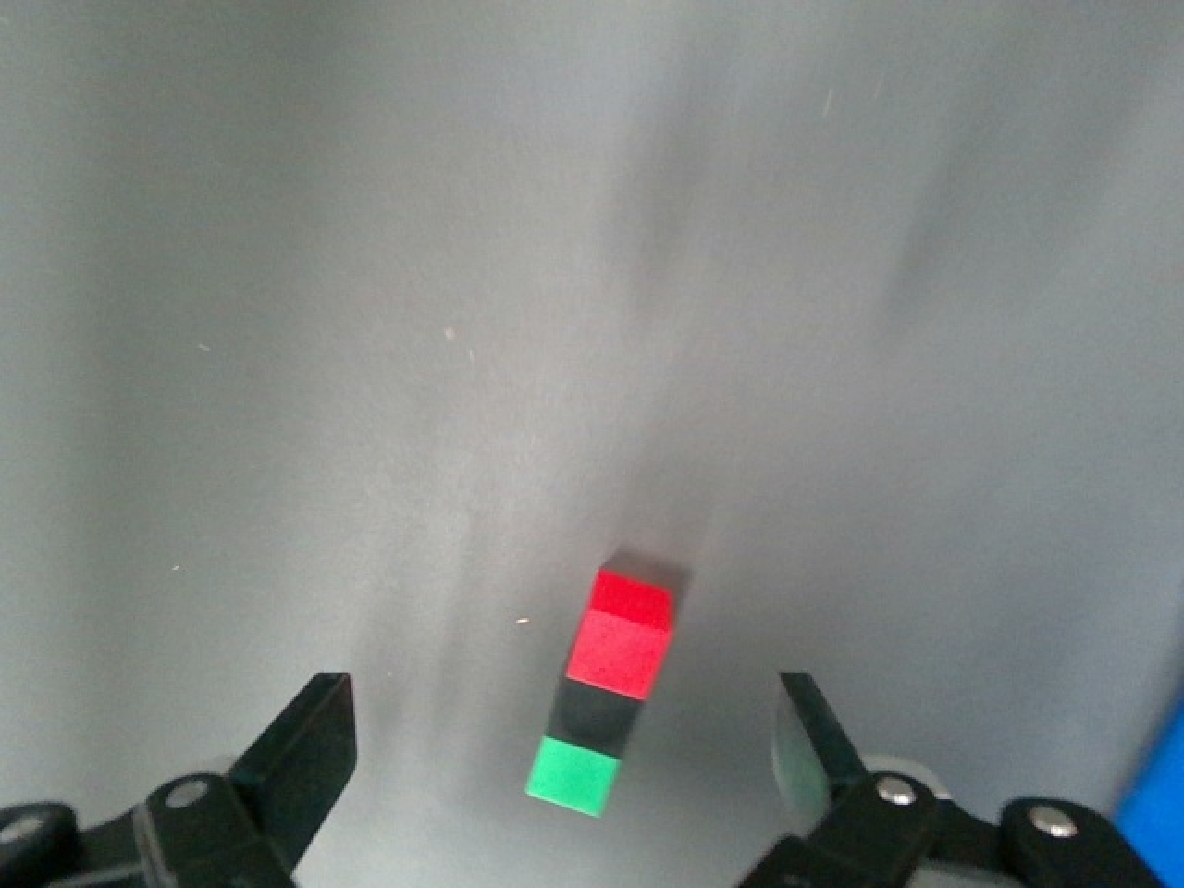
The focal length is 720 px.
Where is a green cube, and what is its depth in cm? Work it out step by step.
Location: (574, 777)
Edge pixels: (535, 765), (609, 788)
Apparent size = √((609 - 535)² + (788 - 765)²) = 77 px
Physical size ≈ 3.7 cm
Distance = focal length × physical size / apparent size = 720 × 3.7 / 77 = 34.6 cm
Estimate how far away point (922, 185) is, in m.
0.254
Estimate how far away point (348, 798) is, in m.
0.375
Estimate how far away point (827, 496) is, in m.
0.297
